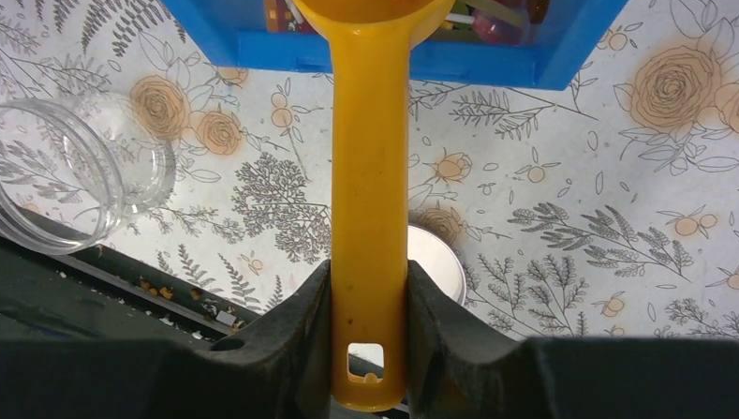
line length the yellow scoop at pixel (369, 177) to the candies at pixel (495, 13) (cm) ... 10
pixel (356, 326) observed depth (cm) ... 11
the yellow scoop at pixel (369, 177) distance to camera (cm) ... 11
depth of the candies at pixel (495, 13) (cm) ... 16
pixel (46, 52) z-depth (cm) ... 25
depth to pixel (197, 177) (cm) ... 26
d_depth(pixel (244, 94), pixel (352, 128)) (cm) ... 13
